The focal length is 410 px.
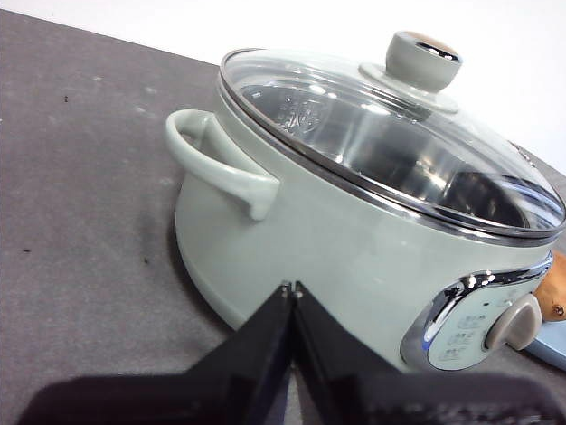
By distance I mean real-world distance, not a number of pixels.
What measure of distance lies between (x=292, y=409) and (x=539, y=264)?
0.157m

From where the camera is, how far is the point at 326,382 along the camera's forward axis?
2.91 inches

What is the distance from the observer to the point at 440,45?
0.245m

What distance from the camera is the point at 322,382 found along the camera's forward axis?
77 millimetres

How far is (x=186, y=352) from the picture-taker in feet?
0.810

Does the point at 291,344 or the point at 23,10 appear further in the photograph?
the point at 23,10

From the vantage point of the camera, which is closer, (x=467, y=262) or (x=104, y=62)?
(x=467, y=262)

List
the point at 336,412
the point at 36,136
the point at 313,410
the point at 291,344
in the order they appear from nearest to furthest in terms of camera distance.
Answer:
the point at 336,412
the point at 313,410
the point at 291,344
the point at 36,136

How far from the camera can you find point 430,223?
17.8 centimetres

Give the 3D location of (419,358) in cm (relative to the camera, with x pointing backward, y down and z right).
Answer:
(-21.7, 7.7, 7.2)

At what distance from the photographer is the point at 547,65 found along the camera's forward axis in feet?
2.983

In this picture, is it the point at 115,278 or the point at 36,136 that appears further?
the point at 36,136

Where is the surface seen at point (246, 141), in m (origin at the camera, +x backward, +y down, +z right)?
(-0.202, -0.035, -0.018)

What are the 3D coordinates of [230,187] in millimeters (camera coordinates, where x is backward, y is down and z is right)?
(-191, -12, -25)

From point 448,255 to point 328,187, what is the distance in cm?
6.3

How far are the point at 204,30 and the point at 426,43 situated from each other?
568 millimetres

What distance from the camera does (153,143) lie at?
1.420 feet

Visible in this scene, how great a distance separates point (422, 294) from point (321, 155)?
0.083m

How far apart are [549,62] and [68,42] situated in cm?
95.6

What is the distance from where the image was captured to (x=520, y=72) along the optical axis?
915 millimetres

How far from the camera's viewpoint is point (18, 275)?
252 mm

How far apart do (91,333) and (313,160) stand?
163 mm

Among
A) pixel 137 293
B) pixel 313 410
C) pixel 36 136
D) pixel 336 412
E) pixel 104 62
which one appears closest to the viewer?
pixel 336 412
